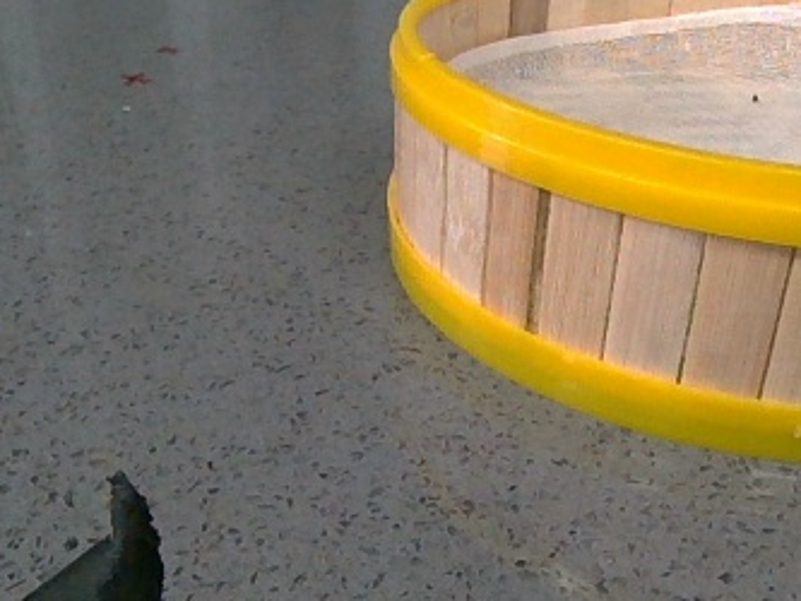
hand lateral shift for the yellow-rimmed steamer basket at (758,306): Right 5 cm
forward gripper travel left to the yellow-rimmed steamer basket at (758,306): 10 cm
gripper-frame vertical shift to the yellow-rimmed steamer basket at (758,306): Down 2 cm
